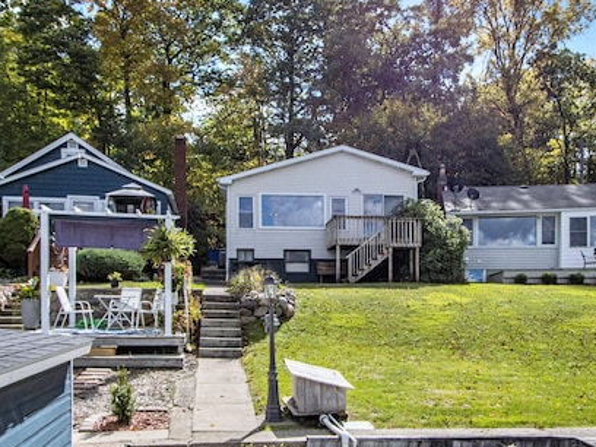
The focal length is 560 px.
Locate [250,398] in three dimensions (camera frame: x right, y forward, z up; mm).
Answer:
(-653, 7868, -2451)

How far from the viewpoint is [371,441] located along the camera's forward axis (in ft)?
20.0

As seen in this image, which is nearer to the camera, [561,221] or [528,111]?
[561,221]

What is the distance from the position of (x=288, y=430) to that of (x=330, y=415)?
593mm

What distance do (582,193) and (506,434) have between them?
1805cm

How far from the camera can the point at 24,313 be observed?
10.6m

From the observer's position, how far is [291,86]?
31.3 m

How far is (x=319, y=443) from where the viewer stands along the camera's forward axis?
6.09m

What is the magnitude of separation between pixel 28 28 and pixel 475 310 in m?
27.2

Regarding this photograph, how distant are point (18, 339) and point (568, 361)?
28.8 feet

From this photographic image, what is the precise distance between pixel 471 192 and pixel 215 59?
16.9 metres

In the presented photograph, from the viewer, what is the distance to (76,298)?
39.9 feet

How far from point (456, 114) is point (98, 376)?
23.2 meters

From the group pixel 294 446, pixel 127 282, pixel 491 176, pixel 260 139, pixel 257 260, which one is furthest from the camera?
pixel 260 139

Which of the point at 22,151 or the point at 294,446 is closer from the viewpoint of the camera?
the point at 294,446

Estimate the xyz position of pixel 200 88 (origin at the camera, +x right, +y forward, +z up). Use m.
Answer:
(-5.27, 31.72, 7.43)

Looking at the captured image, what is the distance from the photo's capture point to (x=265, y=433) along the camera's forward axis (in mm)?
6390

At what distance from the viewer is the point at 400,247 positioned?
701 inches

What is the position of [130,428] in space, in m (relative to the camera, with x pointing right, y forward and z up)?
(-1.93, 6.64, -2.39)

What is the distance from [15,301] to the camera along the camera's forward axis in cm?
1185

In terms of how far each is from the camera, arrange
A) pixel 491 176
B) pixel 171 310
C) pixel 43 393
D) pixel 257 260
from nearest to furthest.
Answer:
pixel 43 393 → pixel 171 310 → pixel 257 260 → pixel 491 176

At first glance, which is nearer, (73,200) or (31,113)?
(73,200)

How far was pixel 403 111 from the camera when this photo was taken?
2723 centimetres
